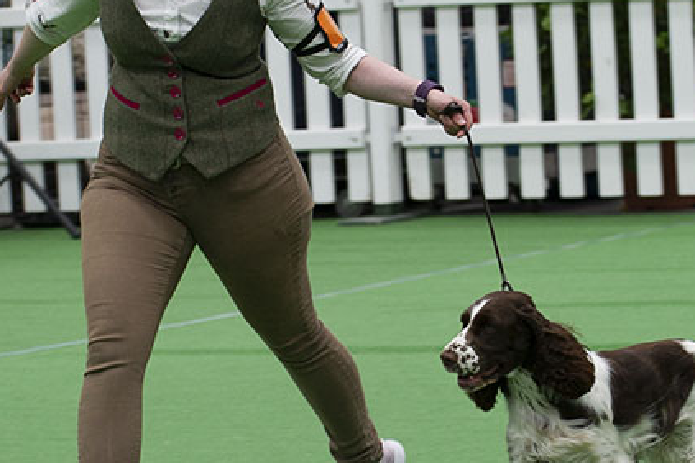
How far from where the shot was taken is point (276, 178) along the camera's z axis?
4.87 m

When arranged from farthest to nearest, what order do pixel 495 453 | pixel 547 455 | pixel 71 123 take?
1. pixel 71 123
2. pixel 495 453
3. pixel 547 455

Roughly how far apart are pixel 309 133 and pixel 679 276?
3.04 m

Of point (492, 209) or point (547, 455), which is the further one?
point (492, 209)

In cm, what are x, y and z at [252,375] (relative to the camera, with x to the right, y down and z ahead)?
(-34, 51, 767)

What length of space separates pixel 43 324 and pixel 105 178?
438cm

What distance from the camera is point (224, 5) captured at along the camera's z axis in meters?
4.69

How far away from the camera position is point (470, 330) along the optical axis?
4.52 meters

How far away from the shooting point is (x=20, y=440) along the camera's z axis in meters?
6.78

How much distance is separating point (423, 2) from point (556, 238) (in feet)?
5.24

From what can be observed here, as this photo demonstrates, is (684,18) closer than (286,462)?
No

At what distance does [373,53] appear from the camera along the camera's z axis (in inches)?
448

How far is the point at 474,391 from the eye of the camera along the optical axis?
458 cm

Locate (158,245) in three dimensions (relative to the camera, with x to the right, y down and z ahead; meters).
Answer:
(-0.42, 0.03, 4.76)

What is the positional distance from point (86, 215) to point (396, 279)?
492 cm

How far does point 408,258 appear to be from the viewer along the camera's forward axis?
10317 mm

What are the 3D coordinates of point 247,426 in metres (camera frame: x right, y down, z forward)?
(-0.32, 0.62, 6.82)

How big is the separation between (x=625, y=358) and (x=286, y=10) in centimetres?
108

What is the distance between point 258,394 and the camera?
24.0 feet

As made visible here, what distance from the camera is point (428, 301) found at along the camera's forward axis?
29.7ft

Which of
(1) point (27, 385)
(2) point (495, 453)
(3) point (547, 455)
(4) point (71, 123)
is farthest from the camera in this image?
(4) point (71, 123)

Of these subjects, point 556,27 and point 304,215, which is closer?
point 304,215

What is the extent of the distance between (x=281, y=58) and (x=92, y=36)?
118cm
